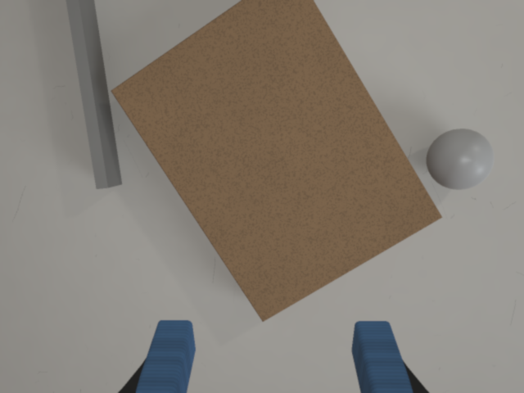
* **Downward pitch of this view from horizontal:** 82 degrees
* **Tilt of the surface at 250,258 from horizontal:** 0 degrees
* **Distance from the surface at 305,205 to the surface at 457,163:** 10 centimeters
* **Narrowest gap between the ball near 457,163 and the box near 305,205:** 1 centimeter
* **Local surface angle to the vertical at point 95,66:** 0 degrees
